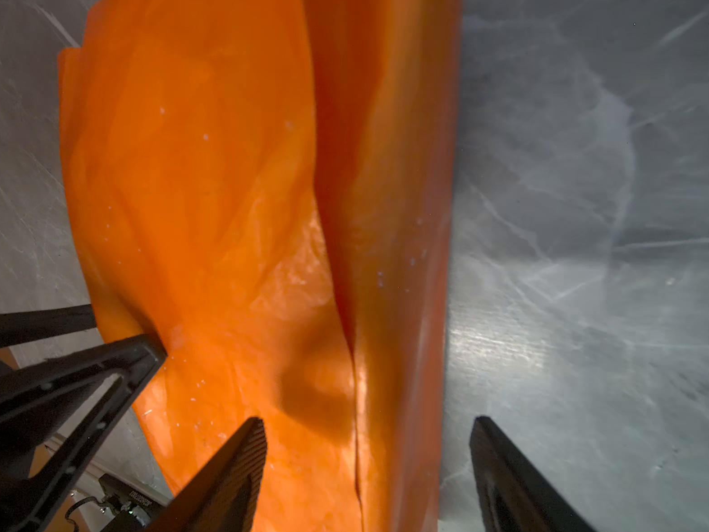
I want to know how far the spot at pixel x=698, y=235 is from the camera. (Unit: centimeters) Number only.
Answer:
10.0
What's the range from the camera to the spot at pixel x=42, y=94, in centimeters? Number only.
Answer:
24.5
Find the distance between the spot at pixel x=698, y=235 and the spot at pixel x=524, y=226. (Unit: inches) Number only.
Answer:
2.1
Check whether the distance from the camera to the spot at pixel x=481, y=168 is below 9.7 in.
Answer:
yes
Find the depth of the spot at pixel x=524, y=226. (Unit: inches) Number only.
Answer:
4.8
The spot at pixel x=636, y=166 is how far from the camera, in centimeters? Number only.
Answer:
10.1
